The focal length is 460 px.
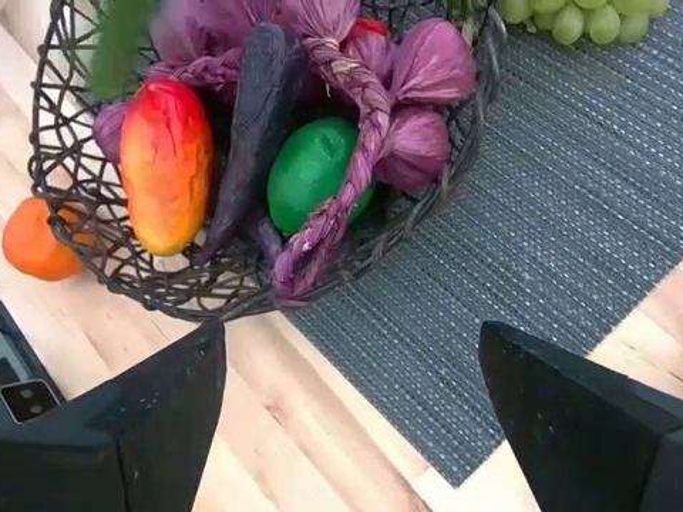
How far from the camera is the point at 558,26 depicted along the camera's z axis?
294mm

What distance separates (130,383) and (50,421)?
0.043ft

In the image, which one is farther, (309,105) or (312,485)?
(312,485)

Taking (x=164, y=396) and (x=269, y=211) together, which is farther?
(x=269, y=211)

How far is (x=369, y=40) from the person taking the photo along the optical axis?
0.283 m

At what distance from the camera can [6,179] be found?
465 millimetres

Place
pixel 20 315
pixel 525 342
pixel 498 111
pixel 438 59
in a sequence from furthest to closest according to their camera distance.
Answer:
1. pixel 20 315
2. pixel 498 111
3. pixel 438 59
4. pixel 525 342

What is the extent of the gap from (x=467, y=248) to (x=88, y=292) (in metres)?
0.338

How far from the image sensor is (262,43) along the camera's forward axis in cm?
26.3

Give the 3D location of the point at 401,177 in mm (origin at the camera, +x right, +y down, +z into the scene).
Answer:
(35, -46, 273)

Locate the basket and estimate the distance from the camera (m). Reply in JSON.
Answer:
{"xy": [93, 256], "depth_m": 0.284}

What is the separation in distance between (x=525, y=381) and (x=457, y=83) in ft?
0.673

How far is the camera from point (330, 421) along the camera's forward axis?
33.9 centimetres

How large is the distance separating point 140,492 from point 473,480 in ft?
0.965

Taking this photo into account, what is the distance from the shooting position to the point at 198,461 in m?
0.085

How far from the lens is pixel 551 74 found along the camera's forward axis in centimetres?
32.3

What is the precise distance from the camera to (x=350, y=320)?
343 mm

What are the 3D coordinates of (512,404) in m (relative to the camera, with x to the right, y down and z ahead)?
(0.035, 0.030, 0.095)
